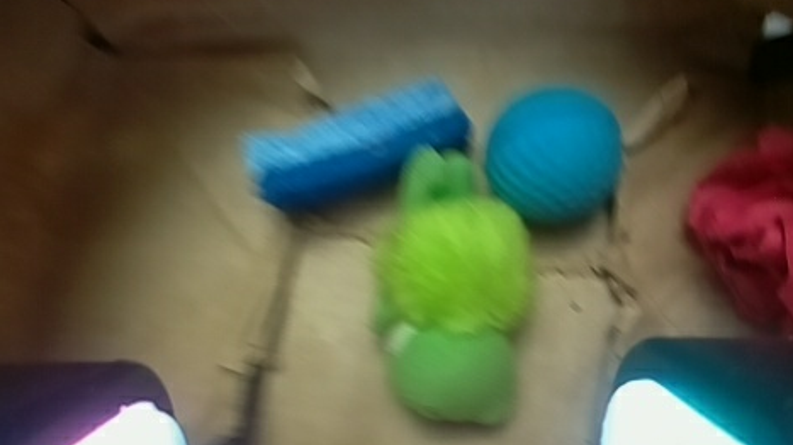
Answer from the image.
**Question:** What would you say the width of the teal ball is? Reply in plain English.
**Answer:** It's about 3.7 cm across.

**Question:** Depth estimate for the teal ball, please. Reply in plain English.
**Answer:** Roughly 15.0 cm from the viewpoint.

